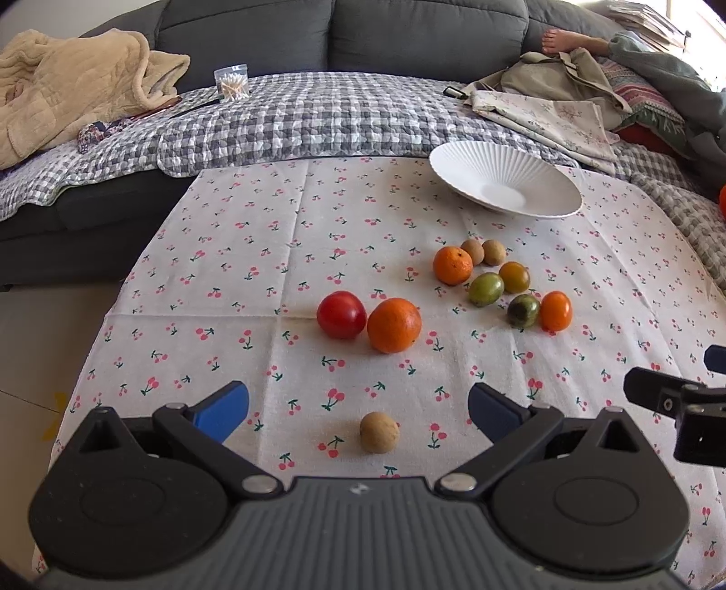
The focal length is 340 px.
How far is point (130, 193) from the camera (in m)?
0.513
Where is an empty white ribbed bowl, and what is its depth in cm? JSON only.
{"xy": [506, 186], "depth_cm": 44.3}
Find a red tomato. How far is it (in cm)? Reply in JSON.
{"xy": [340, 315], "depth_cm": 25.7}
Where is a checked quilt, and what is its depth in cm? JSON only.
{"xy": [317, 118], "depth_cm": 49.1}
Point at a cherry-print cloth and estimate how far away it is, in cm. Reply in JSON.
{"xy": [272, 253], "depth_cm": 34.6}
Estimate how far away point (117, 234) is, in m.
0.580
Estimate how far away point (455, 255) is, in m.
0.297
